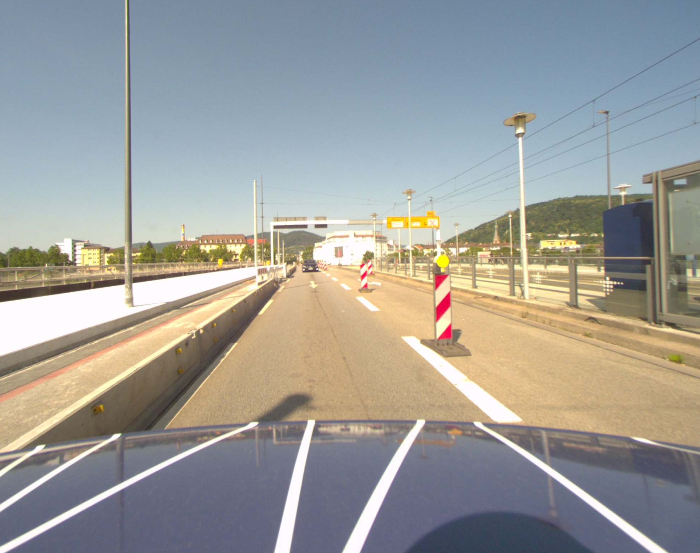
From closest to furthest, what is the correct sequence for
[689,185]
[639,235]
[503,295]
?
[689,185] → [639,235] → [503,295]

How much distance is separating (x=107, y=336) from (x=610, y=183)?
109 ft

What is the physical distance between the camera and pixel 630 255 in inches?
240

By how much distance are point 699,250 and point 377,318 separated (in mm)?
5551

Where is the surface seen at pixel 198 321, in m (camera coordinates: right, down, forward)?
(-4.21, 1.22, 8.50)

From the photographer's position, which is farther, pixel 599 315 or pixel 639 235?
pixel 599 315

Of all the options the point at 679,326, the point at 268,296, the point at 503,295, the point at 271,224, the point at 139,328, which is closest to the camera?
the point at 679,326

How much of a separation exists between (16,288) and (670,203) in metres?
17.5

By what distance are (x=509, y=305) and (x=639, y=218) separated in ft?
11.3

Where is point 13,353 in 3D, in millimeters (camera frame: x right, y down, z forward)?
(-5700, 1311, 4872)

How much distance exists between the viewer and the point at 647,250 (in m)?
5.80

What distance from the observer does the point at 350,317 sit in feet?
28.7

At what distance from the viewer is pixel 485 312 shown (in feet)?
30.1

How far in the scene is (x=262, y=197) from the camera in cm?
3928

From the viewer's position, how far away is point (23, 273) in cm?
1058

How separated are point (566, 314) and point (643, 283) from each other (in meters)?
1.61

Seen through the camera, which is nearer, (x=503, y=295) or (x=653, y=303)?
(x=653, y=303)

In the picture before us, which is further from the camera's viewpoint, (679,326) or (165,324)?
(165,324)

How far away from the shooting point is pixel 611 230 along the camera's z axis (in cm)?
640

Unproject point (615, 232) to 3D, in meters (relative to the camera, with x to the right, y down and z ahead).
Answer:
(4.59, -0.79, 6.31)

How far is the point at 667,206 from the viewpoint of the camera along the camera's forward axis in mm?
5180

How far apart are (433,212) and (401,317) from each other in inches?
2026

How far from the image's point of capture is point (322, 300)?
12.0 meters
